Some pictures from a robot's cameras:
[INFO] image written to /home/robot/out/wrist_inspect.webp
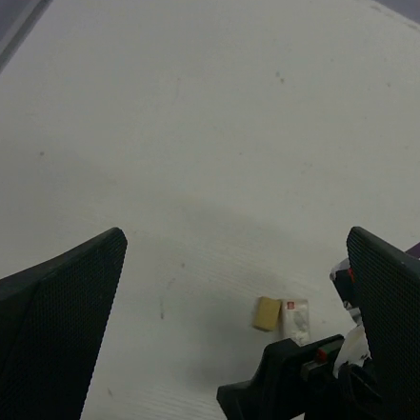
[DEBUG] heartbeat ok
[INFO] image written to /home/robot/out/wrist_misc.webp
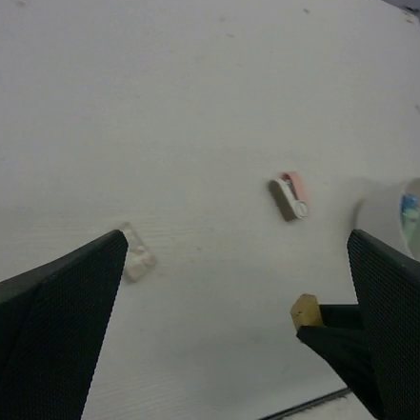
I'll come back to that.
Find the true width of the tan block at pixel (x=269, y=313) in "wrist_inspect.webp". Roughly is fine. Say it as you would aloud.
twenty-eight millimetres

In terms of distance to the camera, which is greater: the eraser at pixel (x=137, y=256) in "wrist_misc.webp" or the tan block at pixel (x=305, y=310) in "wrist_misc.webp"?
the eraser

